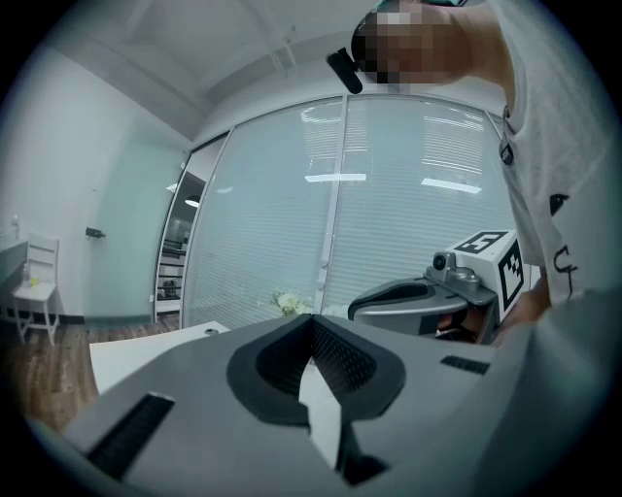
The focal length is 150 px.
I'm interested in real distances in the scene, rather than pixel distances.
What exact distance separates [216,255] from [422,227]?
3.703 feet

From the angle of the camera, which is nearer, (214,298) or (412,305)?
(412,305)

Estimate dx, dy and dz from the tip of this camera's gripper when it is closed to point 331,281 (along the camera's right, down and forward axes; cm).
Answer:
(8.1, 9.4, 48.6)

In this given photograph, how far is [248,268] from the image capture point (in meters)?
0.749

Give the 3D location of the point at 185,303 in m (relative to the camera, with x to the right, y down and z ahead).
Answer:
(-1.009, 0.467, 0.927)

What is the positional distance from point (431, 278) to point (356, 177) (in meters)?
0.624

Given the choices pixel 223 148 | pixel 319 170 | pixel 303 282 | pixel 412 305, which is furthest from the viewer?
pixel 223 148

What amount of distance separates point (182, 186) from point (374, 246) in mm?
3469

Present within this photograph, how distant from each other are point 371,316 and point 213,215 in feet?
3.793

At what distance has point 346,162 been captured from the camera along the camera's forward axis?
672mm

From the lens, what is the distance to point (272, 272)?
696 millimetres

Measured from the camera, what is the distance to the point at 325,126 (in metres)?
0.761

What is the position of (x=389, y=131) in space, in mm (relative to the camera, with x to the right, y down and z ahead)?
(431, -626, 625)

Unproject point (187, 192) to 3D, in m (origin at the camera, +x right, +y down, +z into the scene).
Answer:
(-2.612, -1.126, 2.476)

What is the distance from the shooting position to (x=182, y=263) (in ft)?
6.243

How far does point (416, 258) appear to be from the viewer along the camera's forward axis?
1.653 ft

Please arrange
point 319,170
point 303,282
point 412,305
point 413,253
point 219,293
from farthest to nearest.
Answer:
point 219,293, point 319,170, point 303,282, point 413,253, point 412,305

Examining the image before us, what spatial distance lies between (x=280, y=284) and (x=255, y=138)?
110.7 cm

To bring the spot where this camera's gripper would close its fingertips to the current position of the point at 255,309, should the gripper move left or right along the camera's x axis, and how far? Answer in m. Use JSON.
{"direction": "left", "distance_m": 0.291}

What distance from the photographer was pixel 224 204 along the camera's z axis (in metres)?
0.912

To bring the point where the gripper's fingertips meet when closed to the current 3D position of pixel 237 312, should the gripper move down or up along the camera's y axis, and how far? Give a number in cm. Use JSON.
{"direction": "down", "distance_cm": 31.8}

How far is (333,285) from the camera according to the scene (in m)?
0.591

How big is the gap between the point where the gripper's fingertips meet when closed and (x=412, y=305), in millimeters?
76

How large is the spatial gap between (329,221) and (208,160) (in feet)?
6.503

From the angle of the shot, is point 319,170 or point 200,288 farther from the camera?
point 200,288

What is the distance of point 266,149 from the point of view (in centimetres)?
88.1

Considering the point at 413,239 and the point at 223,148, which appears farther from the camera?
the point at 223,148
